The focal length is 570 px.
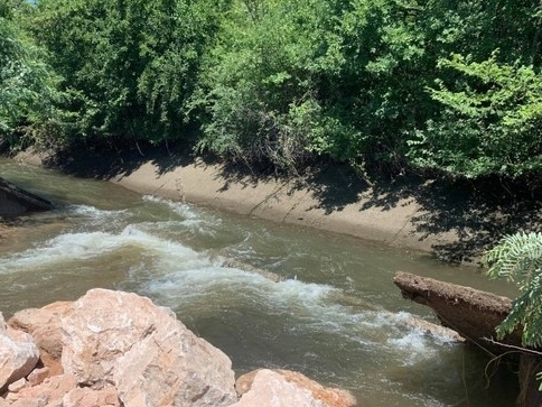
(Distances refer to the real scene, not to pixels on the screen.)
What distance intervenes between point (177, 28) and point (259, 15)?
2.85 meters

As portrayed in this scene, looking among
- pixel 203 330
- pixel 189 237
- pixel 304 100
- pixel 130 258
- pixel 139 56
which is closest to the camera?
pixel 203 330

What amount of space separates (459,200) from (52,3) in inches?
650

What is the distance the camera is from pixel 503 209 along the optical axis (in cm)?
1155

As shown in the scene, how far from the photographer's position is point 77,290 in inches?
338

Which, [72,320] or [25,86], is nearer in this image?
[72,320]

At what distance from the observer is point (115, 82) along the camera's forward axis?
20.1m

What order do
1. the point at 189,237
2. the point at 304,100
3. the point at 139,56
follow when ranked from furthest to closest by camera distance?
the point at 139,56 → the point at 304,100 → the point at 189,237

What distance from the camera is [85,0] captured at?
66.1 feet

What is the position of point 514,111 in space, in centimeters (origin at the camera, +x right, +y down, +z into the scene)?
(403, -152, 966)

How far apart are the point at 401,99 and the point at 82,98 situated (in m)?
12.9

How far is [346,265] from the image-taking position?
1065cm

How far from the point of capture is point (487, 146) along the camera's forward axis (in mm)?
10309

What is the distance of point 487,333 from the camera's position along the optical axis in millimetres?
5680

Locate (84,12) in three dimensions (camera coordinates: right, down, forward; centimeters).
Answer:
(-666, -680, 2025)

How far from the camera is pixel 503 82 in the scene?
9.90m

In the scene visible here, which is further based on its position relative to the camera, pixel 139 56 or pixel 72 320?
pixel 139 56

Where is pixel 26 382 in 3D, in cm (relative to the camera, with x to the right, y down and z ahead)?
(-199, 146, 455)

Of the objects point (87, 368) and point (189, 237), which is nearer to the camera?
point (87, 368)

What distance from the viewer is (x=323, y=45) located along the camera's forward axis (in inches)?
541

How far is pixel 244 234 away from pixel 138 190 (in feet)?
25.3

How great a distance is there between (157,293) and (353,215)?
6.07 m

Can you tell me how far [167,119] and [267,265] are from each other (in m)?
10.1
